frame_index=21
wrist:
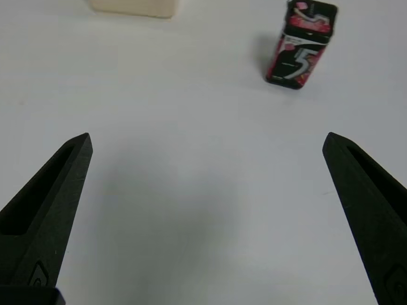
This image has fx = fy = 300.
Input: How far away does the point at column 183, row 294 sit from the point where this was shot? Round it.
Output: 25 cm
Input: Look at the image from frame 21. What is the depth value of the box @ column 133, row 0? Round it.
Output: 35 cm
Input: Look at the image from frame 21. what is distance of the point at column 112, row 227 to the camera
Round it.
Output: 27 cm
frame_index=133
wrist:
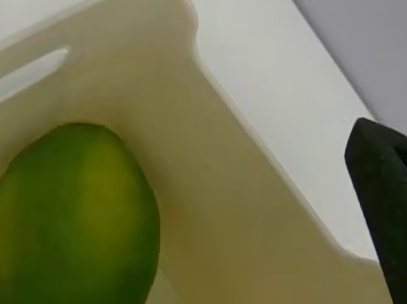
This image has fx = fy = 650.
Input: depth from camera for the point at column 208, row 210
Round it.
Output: 31 cm
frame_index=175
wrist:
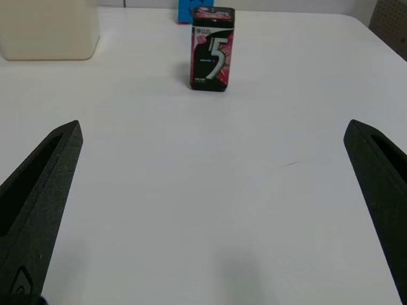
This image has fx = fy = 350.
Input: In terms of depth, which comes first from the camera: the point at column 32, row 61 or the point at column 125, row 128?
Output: the point at column 125, row 128
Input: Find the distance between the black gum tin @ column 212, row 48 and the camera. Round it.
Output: 35 cm
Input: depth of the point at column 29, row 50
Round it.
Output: 41 cm
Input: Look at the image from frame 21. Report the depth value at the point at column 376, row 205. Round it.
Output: 9 cm
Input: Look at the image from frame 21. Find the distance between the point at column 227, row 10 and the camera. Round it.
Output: 39 cm
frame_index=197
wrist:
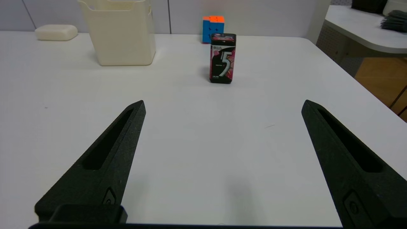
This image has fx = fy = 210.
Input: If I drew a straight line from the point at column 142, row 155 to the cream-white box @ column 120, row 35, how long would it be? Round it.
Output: 26 cm
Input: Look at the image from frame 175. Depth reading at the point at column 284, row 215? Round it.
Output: 25 cm
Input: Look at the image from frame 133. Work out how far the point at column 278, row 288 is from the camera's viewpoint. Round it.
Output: 31 cm
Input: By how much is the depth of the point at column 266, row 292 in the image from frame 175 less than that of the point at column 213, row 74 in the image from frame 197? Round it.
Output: 16 cm
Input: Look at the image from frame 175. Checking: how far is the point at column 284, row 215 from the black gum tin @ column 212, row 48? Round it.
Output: 18 cm
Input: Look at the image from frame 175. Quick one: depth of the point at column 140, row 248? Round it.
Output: 22 cm
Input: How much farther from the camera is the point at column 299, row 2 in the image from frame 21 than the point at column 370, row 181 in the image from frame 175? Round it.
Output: 18 cm
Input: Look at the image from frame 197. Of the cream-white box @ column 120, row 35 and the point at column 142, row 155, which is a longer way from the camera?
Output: the cream-white box @ column 120, row 35
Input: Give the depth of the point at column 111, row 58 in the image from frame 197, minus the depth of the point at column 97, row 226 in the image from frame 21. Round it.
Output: 15 cm
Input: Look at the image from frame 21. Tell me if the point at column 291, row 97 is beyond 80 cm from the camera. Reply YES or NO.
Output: NO
